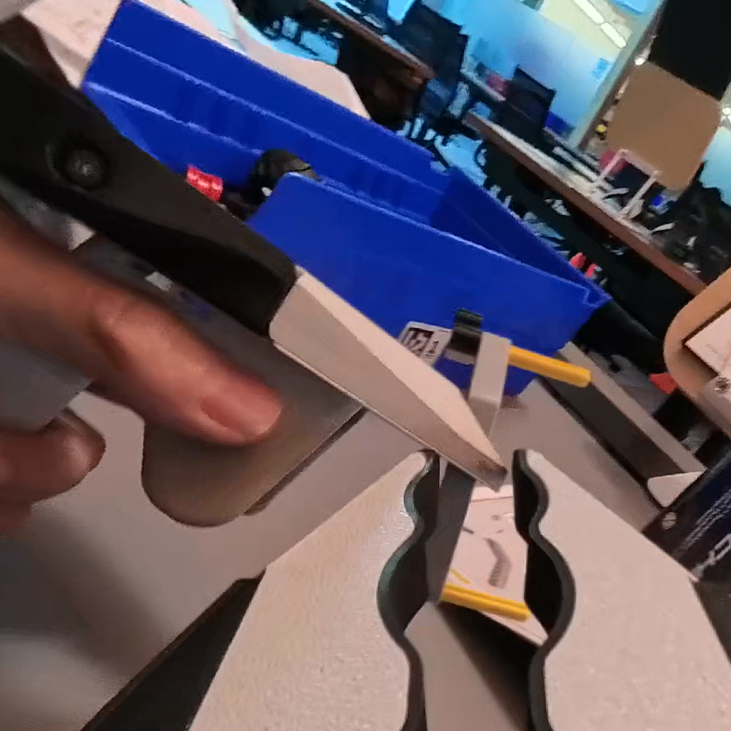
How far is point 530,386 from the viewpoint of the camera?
0.55m

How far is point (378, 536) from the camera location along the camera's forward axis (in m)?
0.10

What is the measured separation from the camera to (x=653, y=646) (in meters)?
0.07

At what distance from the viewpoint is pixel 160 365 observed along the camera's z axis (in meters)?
0.13

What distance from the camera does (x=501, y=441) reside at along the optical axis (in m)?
0.43

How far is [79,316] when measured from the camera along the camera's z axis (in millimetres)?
129

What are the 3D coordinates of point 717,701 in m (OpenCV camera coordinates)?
(0.041, 0.039, 0.062)

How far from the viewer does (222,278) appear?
0.13 meters

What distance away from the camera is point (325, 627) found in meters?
0.08

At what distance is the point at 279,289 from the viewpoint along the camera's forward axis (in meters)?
0.13

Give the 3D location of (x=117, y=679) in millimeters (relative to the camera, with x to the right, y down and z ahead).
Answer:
(-70, 91, 181)
